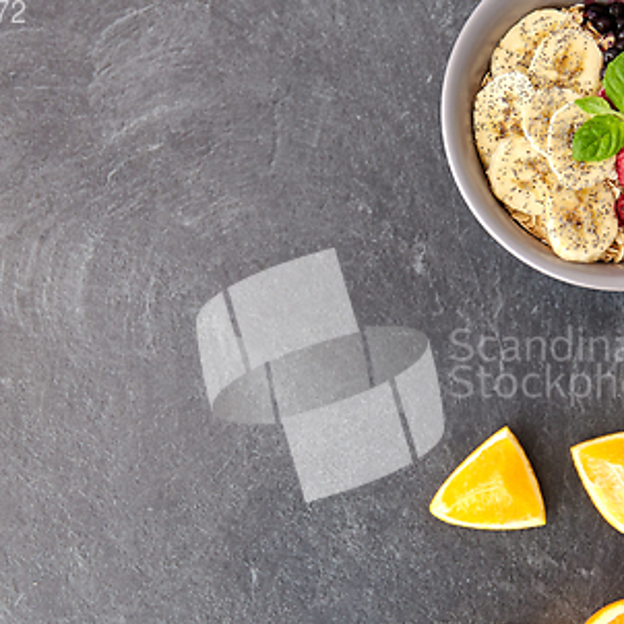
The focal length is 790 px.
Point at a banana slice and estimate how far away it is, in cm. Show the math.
Location: (498, 112)
Opposite edges: (482, 164), (517, 73)
Size in the image = √((517 − 482)² + (164 − 73)²) = 97 px
True size ≈ 4.1 cm
Distance = focal length × true size / size in the image = 790 × 4.1 / 97 = 33.4 cm
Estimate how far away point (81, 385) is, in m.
0.382
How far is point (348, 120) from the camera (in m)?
0.376
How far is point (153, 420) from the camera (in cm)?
37.9
